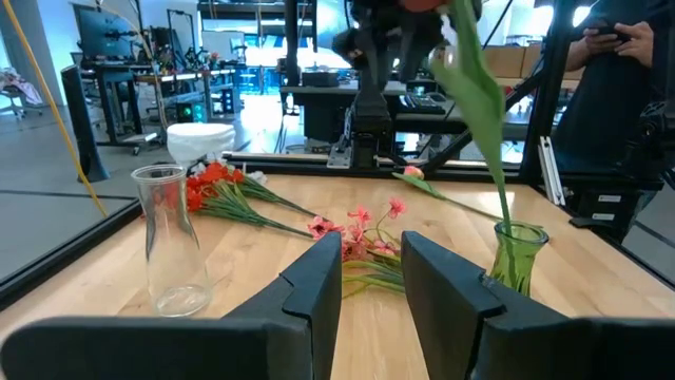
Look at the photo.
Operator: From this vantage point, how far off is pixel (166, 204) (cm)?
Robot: Along the camera's viewing axis, pixel (166, 204) is 31.2cm out.
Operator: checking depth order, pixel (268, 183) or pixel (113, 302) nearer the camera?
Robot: Between pixel (268, 183) and pixel (113, 302), the lens is nearest to pixel (113, 302).
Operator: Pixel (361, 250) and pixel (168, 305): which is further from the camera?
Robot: Looking at pixel (361, 250) and pixel (168, 305), the one further back is pixel (361, 250).
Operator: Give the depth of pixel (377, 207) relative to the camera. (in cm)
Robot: The distance between the lens and pixel (377, 207) is 61.5cm.
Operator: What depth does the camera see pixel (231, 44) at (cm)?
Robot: From the lens, pixel (231, 44) is about 435.4cm away.
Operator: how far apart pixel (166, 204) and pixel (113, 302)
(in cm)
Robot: A straight line from pixel (166, 204) to pixel (113, 302) would be 13.8cm long.
